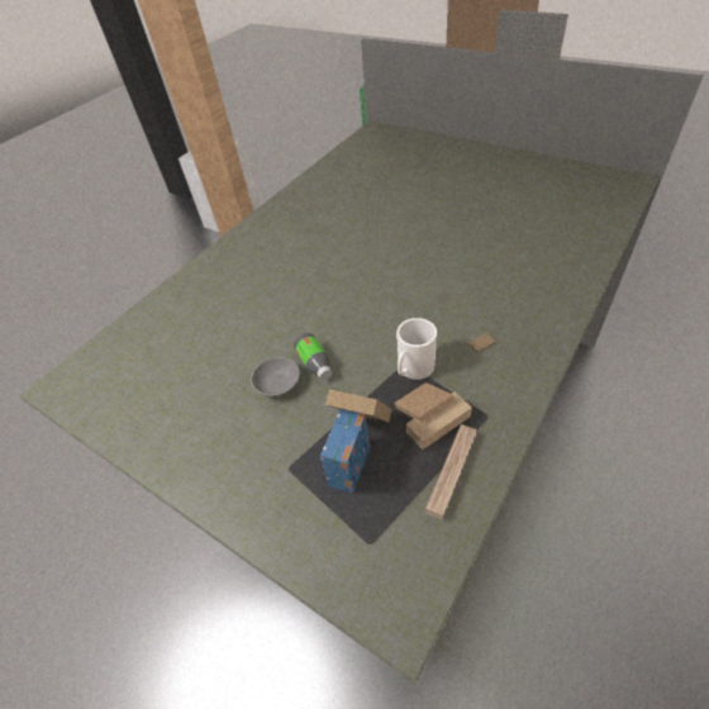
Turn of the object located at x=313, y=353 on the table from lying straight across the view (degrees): 62
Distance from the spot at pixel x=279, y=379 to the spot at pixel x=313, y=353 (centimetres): 10
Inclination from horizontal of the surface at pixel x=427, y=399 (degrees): 28
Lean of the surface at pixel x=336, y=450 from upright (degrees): 90
